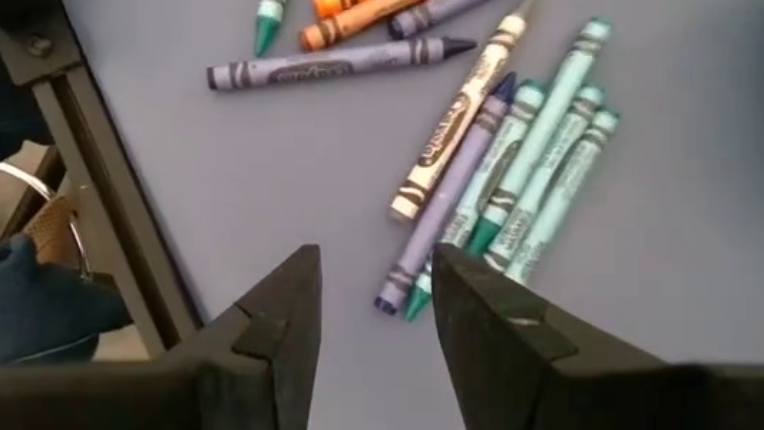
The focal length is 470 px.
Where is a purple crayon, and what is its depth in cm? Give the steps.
Location: (337, 62)
Edge pixels: (207, 80), (475, 45)
Span in pixels = √((475 − 207)² + (80 − 45)²) = 270 px
Physical span ≈ 9.2 cm
Depth = focal length × physical span ÷ span in pixels = 470 × 9.2 ÷ 270 = 16.0 cm
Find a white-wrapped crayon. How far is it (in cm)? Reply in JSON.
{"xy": [457, 118], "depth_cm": 15.7}
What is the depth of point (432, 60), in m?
0.16
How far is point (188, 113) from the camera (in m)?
0.16
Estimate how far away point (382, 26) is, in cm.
16.3
